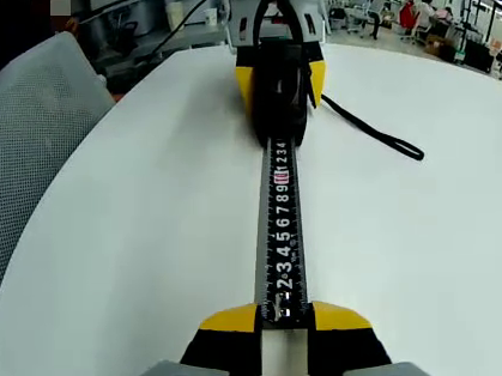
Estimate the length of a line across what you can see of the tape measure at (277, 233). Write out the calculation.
Actual size ≈ 2.6 cm
Edge pixels: (259, 235), (300, 231)
Apparent size = √((300 − 259)² + (235 − 231)²) = 41 px
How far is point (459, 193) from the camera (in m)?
0.192
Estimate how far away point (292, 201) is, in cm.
16.9
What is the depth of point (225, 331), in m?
0.078
